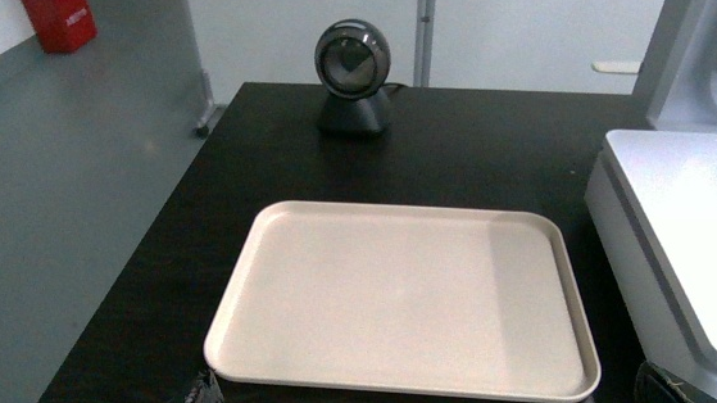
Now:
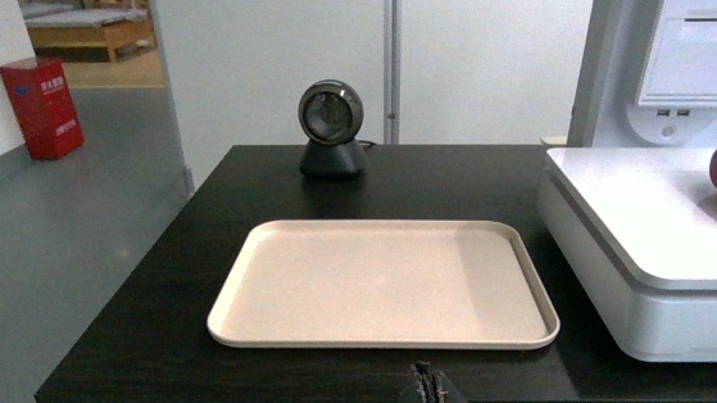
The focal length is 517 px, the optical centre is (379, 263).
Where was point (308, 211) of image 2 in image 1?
[323, 182]
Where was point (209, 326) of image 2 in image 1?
[206, 351]
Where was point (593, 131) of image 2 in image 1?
[664, 97]
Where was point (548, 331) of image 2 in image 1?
[586, 381]
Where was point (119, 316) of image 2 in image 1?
[112, 326]
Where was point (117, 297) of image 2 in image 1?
[110, 298]
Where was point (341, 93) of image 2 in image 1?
[364, 38]
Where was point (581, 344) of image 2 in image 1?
[622, 394]
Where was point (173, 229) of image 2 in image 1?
[174, 203]
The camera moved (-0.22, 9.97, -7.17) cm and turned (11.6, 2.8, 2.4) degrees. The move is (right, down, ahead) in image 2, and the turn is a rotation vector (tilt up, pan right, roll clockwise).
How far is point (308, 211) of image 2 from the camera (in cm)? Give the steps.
Match in image 1: (323, 182)
Lens distortion: small
Corrected for the turn = (323, 182) rotated by (-11.6, -2.8, -2.4) degrees = (297, 290)
Parallax in y = 290 - 211 = 79 px
Pixels from centre = 290 - 263 = 27 px
Depth = (focal length * move down - pixels from centre * move ahead) / parallax = (517 * 9.97 - 27 * (-7.17)) / 79 = (5154.49 - (-193.59)) / 79 = 5348.08 / 79 = 67.7 cm
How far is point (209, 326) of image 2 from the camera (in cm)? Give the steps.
Match in image 1: (206, 351)
Lens distortion: small
Corrected for the turn = (206, 351) rotated by (-11.6, -2.8, -2.4) degrees = (172, 475)
Parallax in y = 475 - 326 = 149 px
Pixels from centre = 475 - 263 = 212 px
Depth = (focal length * move down - pixels from centre * move ahead) / parallax = (517 * 9.97 - 212 * (-7.17)) / 149 = (5154.49 - (-1520.04)) / 149 = 6674.53 / 149 = 44.8 cm
